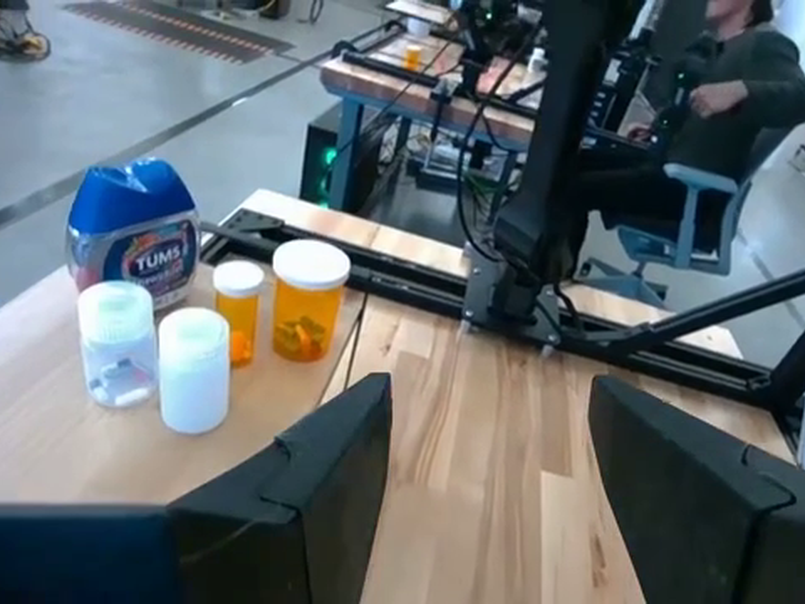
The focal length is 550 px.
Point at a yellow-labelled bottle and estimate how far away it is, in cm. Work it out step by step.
Position in the image: (237, 275)
Edge pixels: (238, 260), (238, 366)
Apparent span = 366 - 260 = 106 px
Actual span: about 6.5 cm
Depth = focal length * actual span / apparent span = 550 * 6.5 / 106 = 33.7 cm
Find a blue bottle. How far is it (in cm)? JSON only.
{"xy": [133, 218], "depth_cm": 30.6}
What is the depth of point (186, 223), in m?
0.334
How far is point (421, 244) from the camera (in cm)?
83.1
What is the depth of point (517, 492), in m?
0.494
